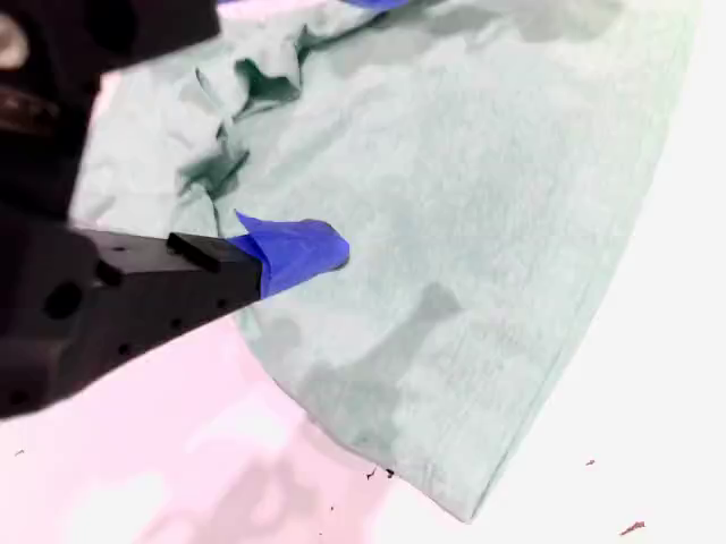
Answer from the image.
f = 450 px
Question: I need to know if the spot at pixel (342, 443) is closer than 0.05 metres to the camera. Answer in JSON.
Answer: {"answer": false}

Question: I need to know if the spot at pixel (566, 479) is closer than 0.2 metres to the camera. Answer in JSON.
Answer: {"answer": true}

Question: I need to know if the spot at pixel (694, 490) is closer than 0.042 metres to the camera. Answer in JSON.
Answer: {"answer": false}

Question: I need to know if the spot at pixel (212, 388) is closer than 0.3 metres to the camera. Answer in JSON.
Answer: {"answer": true}

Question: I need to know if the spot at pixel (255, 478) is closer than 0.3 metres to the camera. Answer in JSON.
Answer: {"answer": true}

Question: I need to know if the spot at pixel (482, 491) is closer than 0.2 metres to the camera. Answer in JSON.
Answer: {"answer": true}

